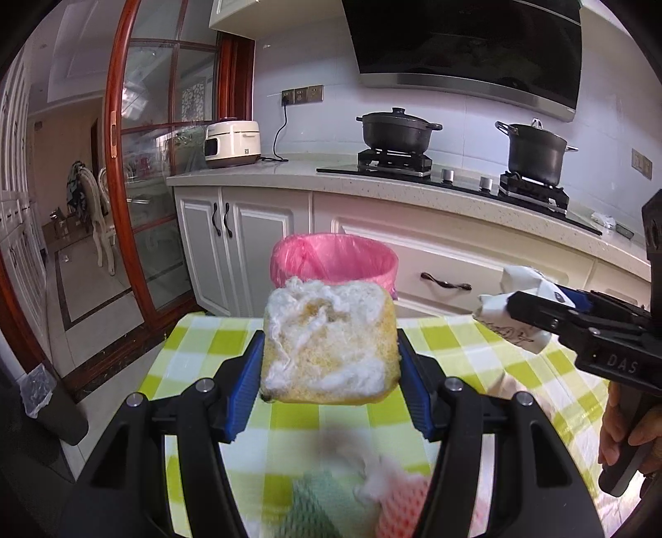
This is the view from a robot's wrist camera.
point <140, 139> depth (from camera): 84.0 centimetres
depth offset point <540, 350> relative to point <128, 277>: -85.0 centimetres
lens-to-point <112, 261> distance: 170.6 centimetres
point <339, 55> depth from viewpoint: 89.3 centimetres
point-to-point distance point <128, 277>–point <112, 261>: 123.0 centimetres
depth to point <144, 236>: 103.1 centimetres
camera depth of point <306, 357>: 10.0 centimetres
